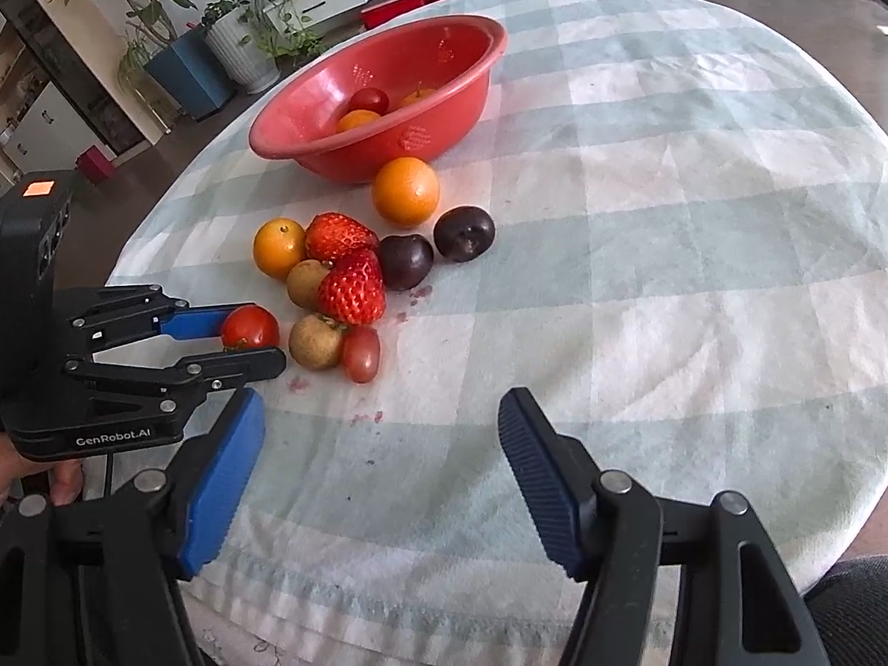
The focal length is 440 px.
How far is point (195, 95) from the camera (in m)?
2.300
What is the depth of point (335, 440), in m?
0.185
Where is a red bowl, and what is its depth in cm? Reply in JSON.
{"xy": [446, 55], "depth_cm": 32.3}
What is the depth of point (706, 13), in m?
0.262
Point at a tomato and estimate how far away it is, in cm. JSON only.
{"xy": [248, 326], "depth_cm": 22.1}
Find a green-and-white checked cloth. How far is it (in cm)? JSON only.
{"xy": [704, 281], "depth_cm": 14.9}
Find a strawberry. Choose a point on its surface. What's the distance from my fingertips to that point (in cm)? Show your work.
Where the fingertips would meet: pixel (382, 404), depth: about 12.9 cm
Strawberry: pixel (351, 294), depth: about 19.8 cm
Ahead = object depth - fingertip depth = 19.8 - 12.9 = 6.9 cm
Right of the fingertips: about -1.4 cm
Down from the fingertips: about -3.2 cm
Straight-line distance = sqrt(ahead^2 + right^2 + down^2) = sqrt(6.9^2 + (-1.4)^2 + (-3.2)^2) = 7.7 cm
